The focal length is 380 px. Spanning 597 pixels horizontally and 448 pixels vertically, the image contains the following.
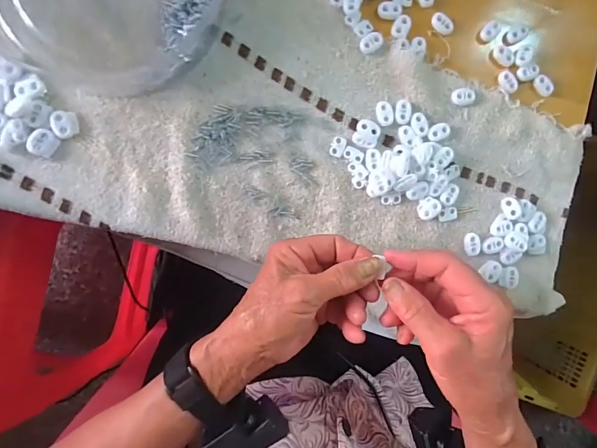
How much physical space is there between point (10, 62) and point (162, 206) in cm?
15.7

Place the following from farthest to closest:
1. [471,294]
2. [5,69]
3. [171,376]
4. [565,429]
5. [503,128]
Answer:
[565,429] > [503,128] > [5,69] > [171,376] > [471,294]

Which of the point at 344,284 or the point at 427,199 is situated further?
the point at 427,199

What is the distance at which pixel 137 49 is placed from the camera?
12.77 inches

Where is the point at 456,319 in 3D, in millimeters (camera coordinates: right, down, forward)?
(111, 67, 260)

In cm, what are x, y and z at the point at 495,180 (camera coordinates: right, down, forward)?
(19.4, -4.3, 36.2)

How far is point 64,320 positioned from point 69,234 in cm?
17.8

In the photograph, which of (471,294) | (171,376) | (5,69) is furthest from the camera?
(5,69)

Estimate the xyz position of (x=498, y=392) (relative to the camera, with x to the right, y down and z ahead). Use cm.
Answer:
(13.2, 11.1, 24.3)

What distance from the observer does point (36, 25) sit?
1.039 feet

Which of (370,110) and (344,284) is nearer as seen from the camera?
(344,284)

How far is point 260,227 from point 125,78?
0.17 metres

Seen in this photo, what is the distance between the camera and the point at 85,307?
0.82 metres

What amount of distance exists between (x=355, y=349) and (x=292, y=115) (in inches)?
10.99

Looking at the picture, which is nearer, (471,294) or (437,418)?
(471,294)

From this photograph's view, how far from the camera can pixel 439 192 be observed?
1.155ft

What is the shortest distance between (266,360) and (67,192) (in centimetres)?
21.6

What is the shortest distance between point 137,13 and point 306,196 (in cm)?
20.6

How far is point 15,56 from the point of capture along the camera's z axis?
0.31 m

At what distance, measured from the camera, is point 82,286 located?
80.9 cm

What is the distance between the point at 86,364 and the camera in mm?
584

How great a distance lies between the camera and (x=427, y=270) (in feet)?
0.88

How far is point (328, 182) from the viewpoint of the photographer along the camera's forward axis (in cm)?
34.6
